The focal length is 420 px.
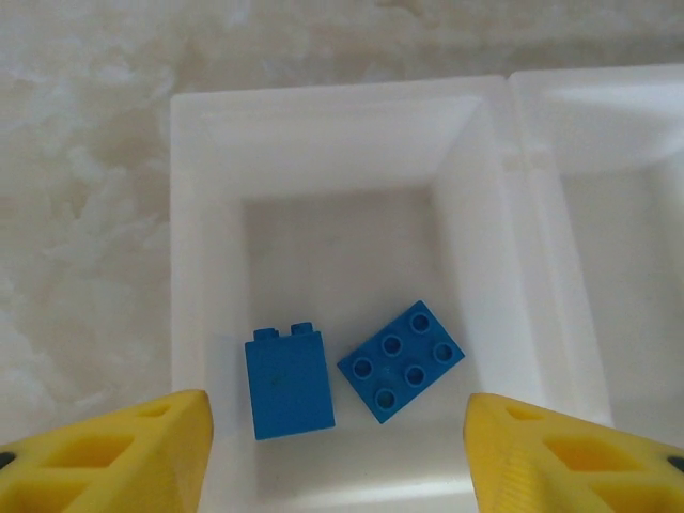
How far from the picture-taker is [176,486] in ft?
0.25

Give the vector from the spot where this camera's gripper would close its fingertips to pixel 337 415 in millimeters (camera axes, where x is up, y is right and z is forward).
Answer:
(-38, 0, 103)

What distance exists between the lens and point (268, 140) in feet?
0.53

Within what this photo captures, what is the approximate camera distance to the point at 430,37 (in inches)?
9.74

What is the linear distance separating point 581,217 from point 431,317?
107mm

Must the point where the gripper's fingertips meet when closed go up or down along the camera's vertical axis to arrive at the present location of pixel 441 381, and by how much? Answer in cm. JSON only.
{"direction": "down", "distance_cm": 2.3}

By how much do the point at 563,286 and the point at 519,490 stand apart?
0.08m

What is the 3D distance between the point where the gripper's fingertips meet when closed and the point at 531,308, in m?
0.07

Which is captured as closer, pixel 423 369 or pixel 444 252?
pixel 423 369

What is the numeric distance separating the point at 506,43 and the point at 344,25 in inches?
3.81

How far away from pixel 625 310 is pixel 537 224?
115mm

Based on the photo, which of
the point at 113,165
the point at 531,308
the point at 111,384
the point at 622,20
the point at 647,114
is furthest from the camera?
the point at 622,20

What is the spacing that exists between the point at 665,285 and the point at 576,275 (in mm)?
123

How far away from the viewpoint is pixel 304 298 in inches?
8.22

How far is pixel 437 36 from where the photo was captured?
0.25m

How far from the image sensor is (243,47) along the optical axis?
0.24 m

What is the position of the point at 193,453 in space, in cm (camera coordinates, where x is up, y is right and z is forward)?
(-3.9, -2.8, 8.4)

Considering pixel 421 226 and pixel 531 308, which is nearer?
pixel 531 308

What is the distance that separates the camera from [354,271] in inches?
8.35

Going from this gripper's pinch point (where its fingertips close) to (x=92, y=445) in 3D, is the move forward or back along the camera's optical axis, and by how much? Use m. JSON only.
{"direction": "back", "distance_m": 0.023}

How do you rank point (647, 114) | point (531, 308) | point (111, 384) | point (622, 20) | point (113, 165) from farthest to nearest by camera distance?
point (622, 20), point (113, 165), point (111, 384), point (647, 114), point (531, 308)

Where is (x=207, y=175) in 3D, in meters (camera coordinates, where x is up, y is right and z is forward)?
(0.031, -0.047, 0.154)

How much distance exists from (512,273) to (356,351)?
0.08 metres

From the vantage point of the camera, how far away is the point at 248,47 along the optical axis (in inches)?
9.56

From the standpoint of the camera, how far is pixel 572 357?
12.8 centimetres

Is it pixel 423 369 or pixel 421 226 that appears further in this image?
pixel 421 226

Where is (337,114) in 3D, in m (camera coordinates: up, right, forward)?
(0.052, 0.001, 0.151)
